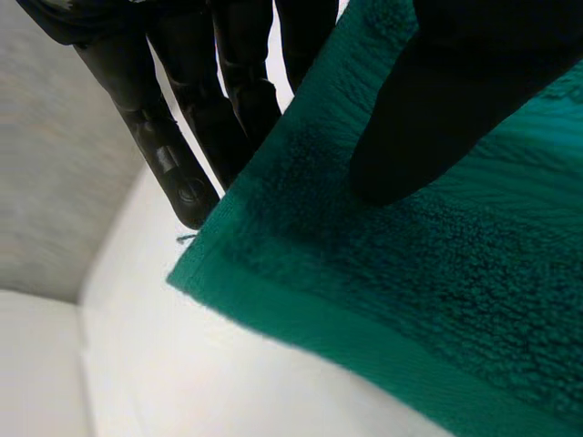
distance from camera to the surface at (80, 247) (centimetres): 61.2
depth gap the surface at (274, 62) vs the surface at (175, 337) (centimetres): 6.4
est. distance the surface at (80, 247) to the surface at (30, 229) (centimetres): 7.7
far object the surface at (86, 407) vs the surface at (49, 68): surface at (49, 68)
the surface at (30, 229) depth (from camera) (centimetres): 56.4
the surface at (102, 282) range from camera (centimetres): 55.4
